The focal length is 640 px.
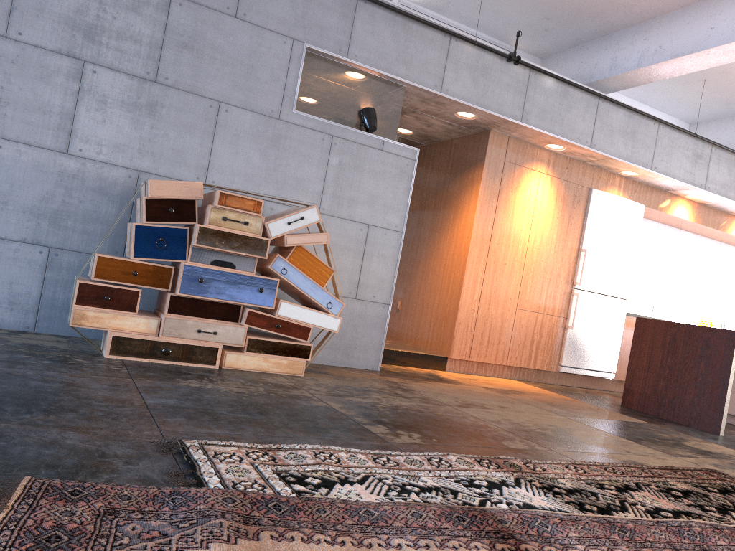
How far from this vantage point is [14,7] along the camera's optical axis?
175 inches

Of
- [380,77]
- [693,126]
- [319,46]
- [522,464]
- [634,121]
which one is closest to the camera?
[522,464]

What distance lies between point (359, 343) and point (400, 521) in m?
3.92

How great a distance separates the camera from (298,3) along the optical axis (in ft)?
17.7

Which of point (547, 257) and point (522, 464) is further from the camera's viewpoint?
point (547, 257)

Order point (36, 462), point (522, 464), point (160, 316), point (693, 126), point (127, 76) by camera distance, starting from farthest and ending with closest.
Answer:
point (693, 126) → point (127, 76) → point (160, 316) → point (522, 464) → point (36, 462)

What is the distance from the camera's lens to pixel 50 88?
15.0 feet

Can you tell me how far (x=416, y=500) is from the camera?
89.8 inches

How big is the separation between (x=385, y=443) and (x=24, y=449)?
1593 mm

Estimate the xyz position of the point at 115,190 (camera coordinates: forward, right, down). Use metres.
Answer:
(4.83, -2.12, -0.75)

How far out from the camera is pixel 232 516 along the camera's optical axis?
5.89 feet

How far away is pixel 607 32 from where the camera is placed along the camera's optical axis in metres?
6.95

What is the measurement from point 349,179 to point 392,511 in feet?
13.3

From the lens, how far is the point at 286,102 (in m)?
5.40

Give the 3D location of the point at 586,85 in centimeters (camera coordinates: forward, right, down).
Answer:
(722, 218, -232)

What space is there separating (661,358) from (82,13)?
593 centimetres

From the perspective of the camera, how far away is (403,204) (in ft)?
19.7

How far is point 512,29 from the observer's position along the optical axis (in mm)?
7267

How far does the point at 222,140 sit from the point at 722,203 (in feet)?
21.9

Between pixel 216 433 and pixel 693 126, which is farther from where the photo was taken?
pixel 693 126

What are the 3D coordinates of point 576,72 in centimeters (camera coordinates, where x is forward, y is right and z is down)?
(736, 210, -251)

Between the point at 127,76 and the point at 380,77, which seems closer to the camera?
the point at 127,76

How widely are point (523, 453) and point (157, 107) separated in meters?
3.72
